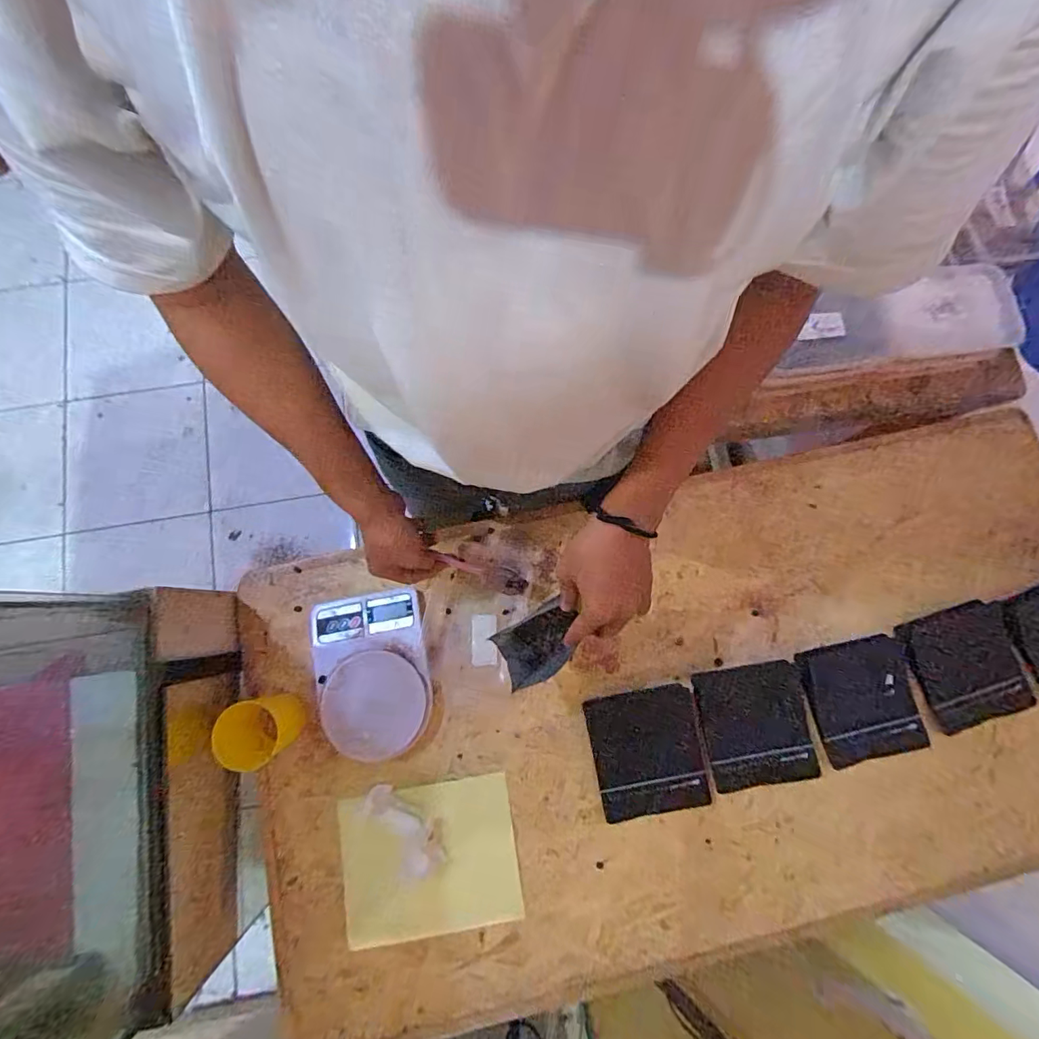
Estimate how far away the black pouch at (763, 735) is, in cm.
63.2
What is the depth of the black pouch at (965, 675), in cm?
65.7
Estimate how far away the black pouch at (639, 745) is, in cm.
62.5
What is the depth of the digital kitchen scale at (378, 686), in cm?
61.7
